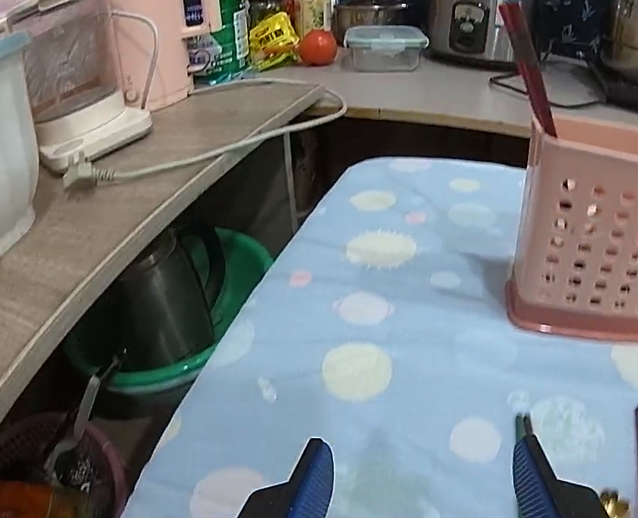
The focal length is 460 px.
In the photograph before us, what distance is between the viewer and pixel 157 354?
56.6 cm

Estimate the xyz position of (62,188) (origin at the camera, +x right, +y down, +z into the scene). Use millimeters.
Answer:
(-281, -84, 446)

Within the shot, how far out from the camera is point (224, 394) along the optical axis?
0.290 metres

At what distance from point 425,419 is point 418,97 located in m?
0.530

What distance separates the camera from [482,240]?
0.402 m

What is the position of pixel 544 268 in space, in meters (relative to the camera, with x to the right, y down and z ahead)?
(0.147, 0.004, 0.278)

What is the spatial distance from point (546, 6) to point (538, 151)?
2.380 feet

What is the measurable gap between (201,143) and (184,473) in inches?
13.64

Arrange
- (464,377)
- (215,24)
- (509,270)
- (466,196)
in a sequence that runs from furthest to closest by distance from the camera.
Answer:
(215,24), (466,196), (509,270), (464,377)

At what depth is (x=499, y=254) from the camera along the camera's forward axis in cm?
38.3

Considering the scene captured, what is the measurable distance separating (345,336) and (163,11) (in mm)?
544

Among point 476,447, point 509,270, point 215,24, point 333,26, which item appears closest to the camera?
point 476,447

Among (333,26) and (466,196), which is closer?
(466,196)

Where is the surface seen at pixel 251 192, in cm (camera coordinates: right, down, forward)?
(-11.0, -10.8, 74.1)

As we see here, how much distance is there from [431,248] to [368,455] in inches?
8.24

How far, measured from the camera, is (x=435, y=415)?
0.257 meters

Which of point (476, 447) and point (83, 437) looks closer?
point (476, 447)

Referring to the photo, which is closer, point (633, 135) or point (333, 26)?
point (633, 135)

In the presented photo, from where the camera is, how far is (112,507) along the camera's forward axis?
1.434 ft

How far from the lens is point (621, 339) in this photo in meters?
0.280

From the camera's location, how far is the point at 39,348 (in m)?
0.258

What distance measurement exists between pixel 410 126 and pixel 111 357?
1.652 ft

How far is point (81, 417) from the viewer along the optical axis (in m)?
0.473
